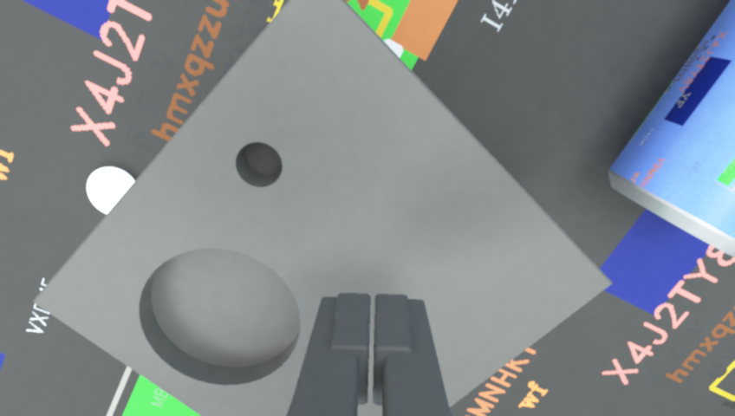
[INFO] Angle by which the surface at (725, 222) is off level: 15 degrees
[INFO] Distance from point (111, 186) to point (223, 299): 90 mm
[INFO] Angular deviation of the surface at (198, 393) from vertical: 90 degrees
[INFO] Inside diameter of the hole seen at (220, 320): 41 mm
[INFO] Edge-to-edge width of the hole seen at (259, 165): 11 mm
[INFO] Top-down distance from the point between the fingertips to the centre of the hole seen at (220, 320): 41 mm
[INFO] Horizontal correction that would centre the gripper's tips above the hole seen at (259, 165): 37 mm
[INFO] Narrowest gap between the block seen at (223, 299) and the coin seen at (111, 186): 5 mm
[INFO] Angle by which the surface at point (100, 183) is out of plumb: 90 degrees
